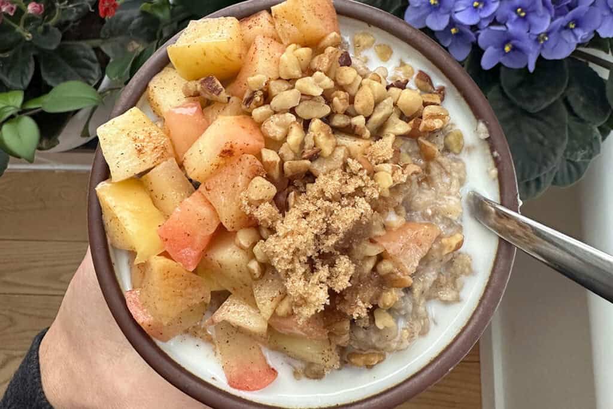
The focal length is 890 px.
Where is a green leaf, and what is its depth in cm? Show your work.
Position in the image: (531, 135)
Edge pixels: (498, 85), (555, 167)
Apparent size = sqrt((555 - 498)**2 + (167 - 85)**2) = 100 px
Actual size ~ 4.3 cm
Distance = focal length * actual size / apparent size = 890 * 4.3 / 100 = 38.3 cm
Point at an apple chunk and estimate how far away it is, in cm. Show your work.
Position in the image: (242, 359)
Edge pixels: (217, 324), (263, 387)
Apparent size = sqrt((263 - 217)**2 + (387 - 324)**2) = 78 px
Actual size ~ 2.8 cm
Distance = focal length * actual size / apparent size = 890 * 2.8 / 78 = 31.9 cm
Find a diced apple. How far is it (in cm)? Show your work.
Position in the image: (130, 218)
Edge pixels: (108, 181), (151, 255)
Apparent size = sqrt((151 - 108)**2 + (255 - 181)**2) = 86 px
Actual size ~ 3.1 cm
Distance = focal length * actual size / apparent size = 890 * 3.1 / 86 = 32.1 cm
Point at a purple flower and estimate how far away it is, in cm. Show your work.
Position in the image: (505, 47)
Edge pixels: (479, 43), (532, 51)
Apparent size = sqrt((532 - 479)**2 + (51 - 43)**2) = 54 px
Actual size ~ 2.2 cm
Distance = focal length * actual size / apparent size = 890 * 2.2 / 54 = 36.3 cm
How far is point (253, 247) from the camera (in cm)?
30.9
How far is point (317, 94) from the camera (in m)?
0.315
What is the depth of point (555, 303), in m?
0.451
